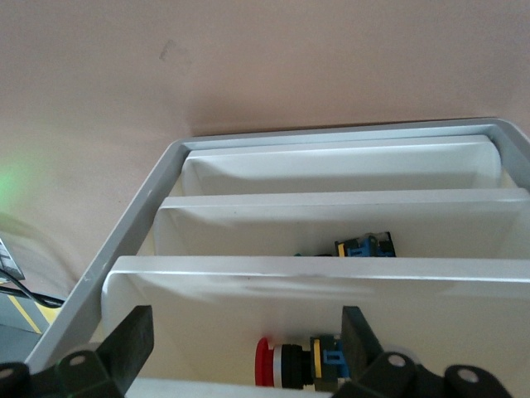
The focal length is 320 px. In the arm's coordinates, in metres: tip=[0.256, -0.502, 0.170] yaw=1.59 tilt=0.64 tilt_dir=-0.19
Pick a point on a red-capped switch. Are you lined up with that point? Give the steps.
Red-capped switch: at (294, 362)
Going straight down, the gripper lands at: (255, 287)
Gap right in the image: about 0.026 m
Gap up in the image: about -0.062 m
Image right, in the arm's axes = (cos(yaw), sin(yaw)) = (cos(1.59), sin(1.59)) = (-0.019, 1.000)
Image up, in the arm's axes = (-sin(yaw), cos(yaw)) = (-1.000, -0.019)
Move = gap right * image right + gap up * image up = 0.026 * (-0.019, 1.000) + (-0.062) * (-1.000, -0.019) = (0.062, 0.027) m
New position = tip + move = (0.256, -0.502) + (0.062, 0.027) = (0.318, -0.475) m
Length of the move = sqrt(0.062^2 + 0.027^2) = 0.068 m
Lined up (within 0.02 m)? 0.068 >= 0.02, so no
